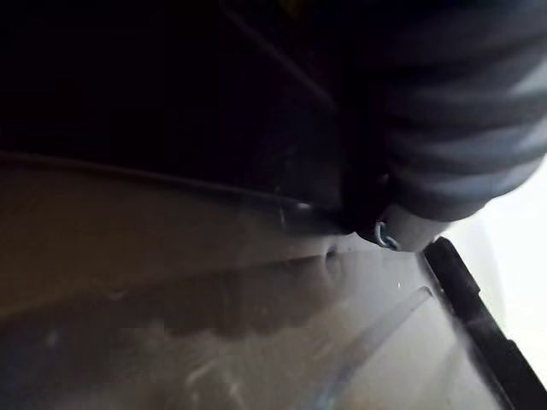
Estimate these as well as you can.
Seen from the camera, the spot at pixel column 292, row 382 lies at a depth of 9 cm.
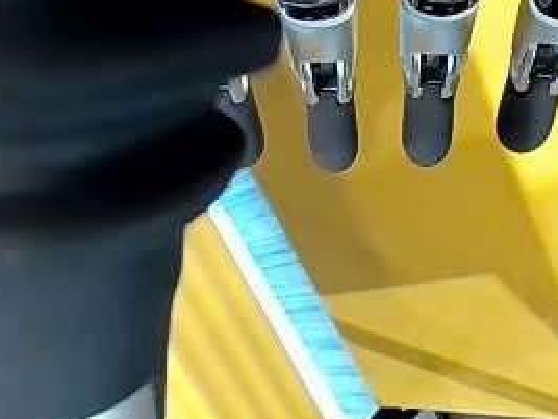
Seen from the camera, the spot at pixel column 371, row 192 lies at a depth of 64 cm.
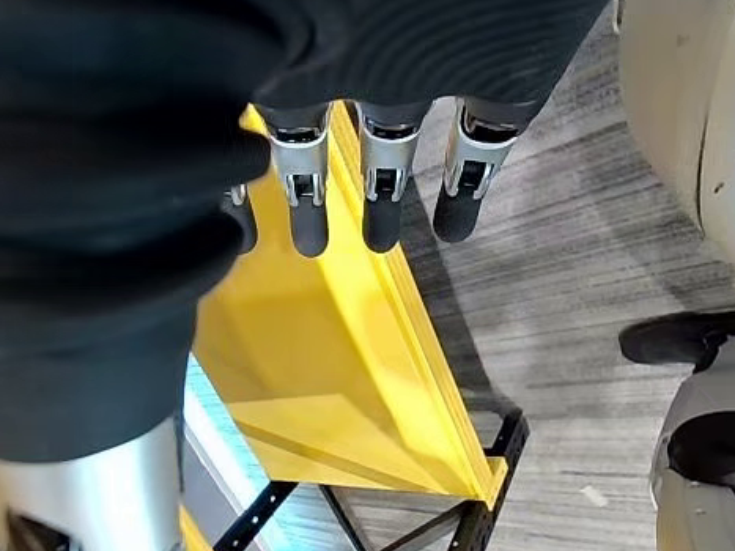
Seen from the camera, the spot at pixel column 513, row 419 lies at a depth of 76 cm.
